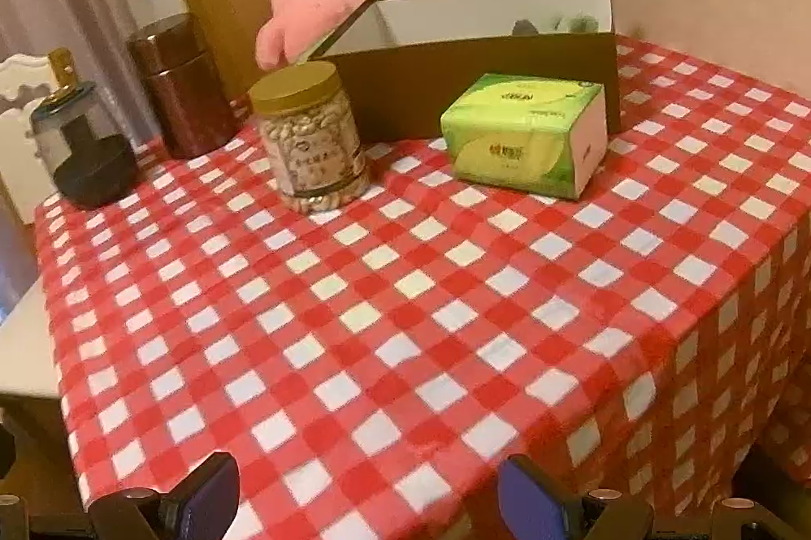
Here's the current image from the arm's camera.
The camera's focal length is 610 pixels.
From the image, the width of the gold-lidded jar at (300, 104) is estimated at 9.4 centimetres.
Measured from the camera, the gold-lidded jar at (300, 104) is 55.7 centimetres away.
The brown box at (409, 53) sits 60.2 centimetres from the camera.
